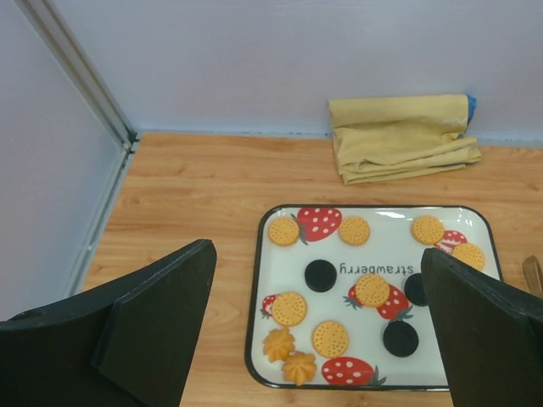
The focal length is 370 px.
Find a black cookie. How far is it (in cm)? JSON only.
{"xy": [321, 275], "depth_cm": 53.0}
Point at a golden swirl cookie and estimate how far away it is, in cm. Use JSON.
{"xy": [279, 342], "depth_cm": 48.0}
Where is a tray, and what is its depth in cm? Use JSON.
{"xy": [386, 258], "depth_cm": 54.8}
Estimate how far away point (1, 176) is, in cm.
45.8
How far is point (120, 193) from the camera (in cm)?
61.9
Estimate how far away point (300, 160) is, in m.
0.651
